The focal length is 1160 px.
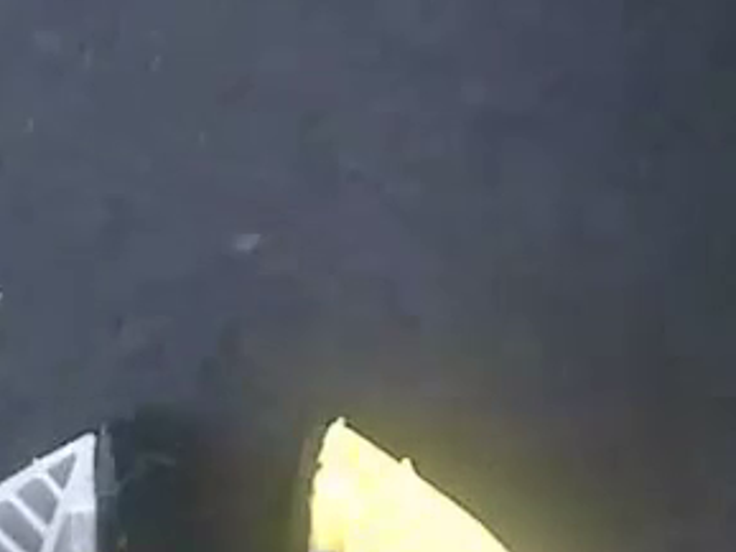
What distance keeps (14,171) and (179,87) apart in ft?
0.067

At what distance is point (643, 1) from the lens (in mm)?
131

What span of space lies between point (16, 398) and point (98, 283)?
0.055ft

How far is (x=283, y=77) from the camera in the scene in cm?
12.6

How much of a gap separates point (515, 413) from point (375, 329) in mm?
20

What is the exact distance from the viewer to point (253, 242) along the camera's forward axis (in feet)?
0.424

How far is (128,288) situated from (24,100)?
0.078 ft

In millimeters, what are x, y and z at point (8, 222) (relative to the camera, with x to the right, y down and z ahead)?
(-40, -6, 125)

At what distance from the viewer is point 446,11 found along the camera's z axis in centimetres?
12.7

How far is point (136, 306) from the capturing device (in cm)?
12.9

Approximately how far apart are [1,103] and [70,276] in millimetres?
20

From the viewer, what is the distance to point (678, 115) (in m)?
0.134

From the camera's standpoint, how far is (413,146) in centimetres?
12.9

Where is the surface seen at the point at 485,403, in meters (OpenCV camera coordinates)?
(0.014, 0.015, 0.139)

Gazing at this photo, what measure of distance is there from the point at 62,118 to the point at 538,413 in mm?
65

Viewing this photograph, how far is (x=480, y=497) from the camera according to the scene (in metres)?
0.143

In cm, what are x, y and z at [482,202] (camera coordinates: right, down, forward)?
(1.3, -0.8, 13.2)

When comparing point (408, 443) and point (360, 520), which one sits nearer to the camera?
point (360, 520)

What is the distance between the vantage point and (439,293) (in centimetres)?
13.4
